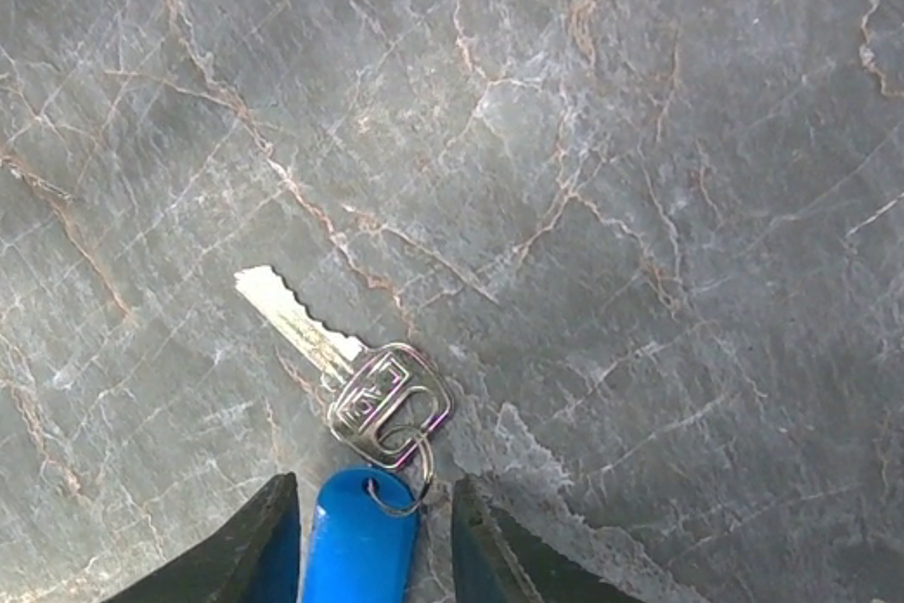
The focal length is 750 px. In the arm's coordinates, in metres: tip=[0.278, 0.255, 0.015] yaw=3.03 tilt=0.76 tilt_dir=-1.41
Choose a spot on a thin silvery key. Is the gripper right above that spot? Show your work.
Thin silvery key: at (378, 375)
Where the gripper would land: (382, 480)
Gap right in the image ≈ -0.001 m
Gap up in the image ≈ 0.021 m
Image right, in the arm's axes = (cos(yaw), sin(yaw)) = (cos(3.03), sin(3.03)) = (-0.994, 0.111)
Image up, in the arm's axes = (-sin(yaw), cos(yaw)) = (-0.111, -0.994)
Move = gap right × image right + gap up × image up = -0.001 × (-0.994, 0.111) + 0.021 × (-0.111, -0.994) = (-0.001, -0.021) m
Target = tip + move = (0.278, 0.255) + (-0.001, -0.021) = (0.277, 0.234) m
Distance to move = √((-0.001)² + (-0.021)²) = 0.021 m
Lined up (within 0.02 m)? 0.021 ≥ 0.02, so no
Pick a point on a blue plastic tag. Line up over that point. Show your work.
Blue plastic tag: at (362, 541)
Where the gripper would land: (382, 480)
Gap right in the image ≈ -0.004 m
Gap up in the image ≈ -0.012 m
Image right, in the arm's axes = (cos(yaw), sin(yaw)) = (cos(3.03), sin(3.03)) = (-0.994, 0.111)
Image up, in the arm's axes = (-sin(yaw), cos(yaw)) = (-0.111, -0.994)
Move = gap right × image right + gap up × image up = -0.004 × (-0.994, 0.111) + (-0.012) × (-0.111, -0.994) = (0.005, 0.011) m
Target = tip + move = (0.278, 0.255) + (0.005, 0.011) = (0.283, 0.266) m
Distance to move = √(0.005² + 0.011²) = 0.012 m
Lined up to begin with (within 0.02 m)? 0.012 < 0.02, so yes
